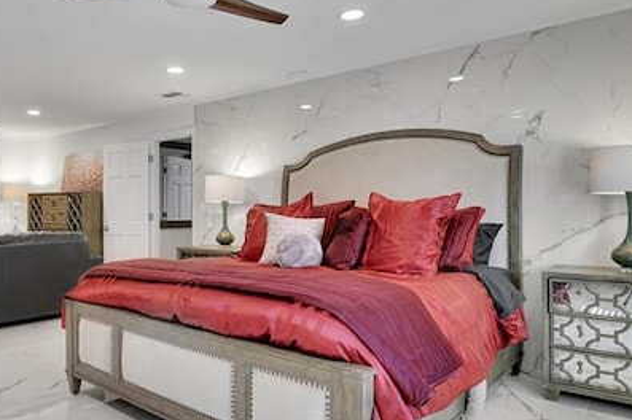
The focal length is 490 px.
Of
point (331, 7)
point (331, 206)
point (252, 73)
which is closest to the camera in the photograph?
point (331, 7)

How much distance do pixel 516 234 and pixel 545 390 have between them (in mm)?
1003

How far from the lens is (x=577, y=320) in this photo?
10.00ft

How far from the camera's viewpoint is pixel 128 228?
6.09m

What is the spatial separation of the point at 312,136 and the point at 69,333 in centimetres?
268

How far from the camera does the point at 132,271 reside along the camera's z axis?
2585 mm

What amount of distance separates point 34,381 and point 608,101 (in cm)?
402

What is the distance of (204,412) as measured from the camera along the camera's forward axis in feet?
6.76

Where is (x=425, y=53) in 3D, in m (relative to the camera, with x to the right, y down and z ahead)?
(0.82, -1.21, 3.95)

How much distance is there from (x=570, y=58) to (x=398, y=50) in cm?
113

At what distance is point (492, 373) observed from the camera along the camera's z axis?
10.0ft

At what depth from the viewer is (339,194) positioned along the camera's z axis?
167 inches

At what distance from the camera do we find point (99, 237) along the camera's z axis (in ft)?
21.3

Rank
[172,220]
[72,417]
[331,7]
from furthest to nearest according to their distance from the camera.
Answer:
[172,220] → [331,7] → [72,417]

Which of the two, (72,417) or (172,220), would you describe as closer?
(72,417)

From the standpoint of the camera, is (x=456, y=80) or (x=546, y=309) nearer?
(x=546, y=309)

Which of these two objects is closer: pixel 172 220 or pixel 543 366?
pixel 543 366

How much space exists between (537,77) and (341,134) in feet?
4.94

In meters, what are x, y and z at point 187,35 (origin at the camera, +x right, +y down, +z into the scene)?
(-0.93, -1.24, 3.39)

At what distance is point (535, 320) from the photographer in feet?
11.5

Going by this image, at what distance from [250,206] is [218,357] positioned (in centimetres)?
301

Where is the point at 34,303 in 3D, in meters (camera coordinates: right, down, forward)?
(-2.69, 0.89, 4.29)

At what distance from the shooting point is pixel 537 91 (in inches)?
139
